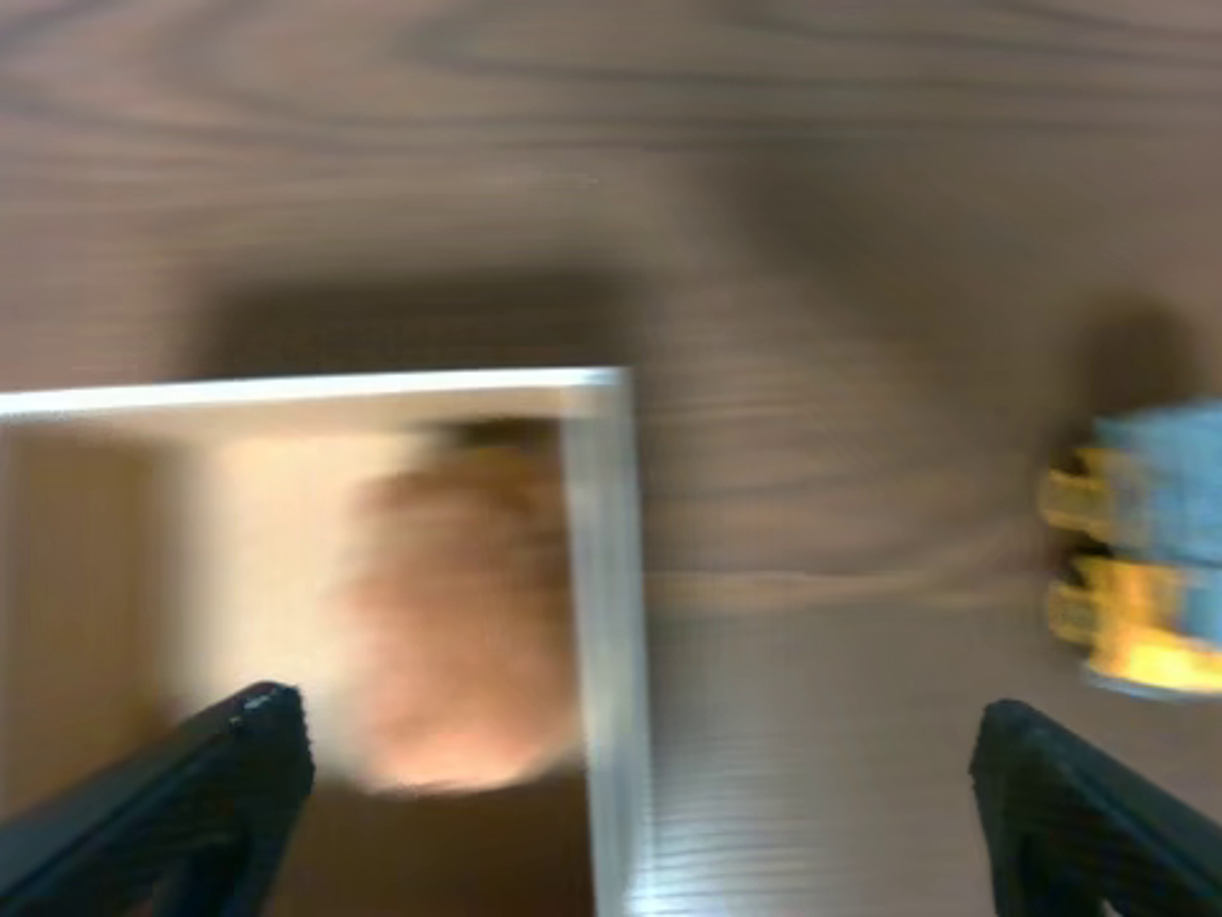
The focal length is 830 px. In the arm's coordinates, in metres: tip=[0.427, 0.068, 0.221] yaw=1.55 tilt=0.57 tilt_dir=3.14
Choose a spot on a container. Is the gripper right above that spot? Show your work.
Container: pixel (136, 520)
Going straight down, the gripper lands at: (645, 628)
Gap right in the image ≈ -0.190 m
Gap up in the image ≈ 0.040 m
Image right, in the arm's axes = (cos(yaw), sin(yaw)) = (cos(1.55), sin(1.55)) = (0.021, 1.000)
Image up, in the arm's axes = (-sin(yaw), cos(yaw)) = (-1.000, 0.021)
Move = gap right · image right + gap up · image up = -0.190 · (0.021, 1.000) + 0.040 · (-1.000, 0.021) = (-0.044, -0.189) m
New position = tip + move = (0.427, 0.068) + (-0.044, -0.189) = (0.383, -0.121) m
Distance to move = √((-0.044)² + (-0.189)²) = 0.194 m
Lined up (within 0.02 m)? 0.194 ≥ 0.02, so no
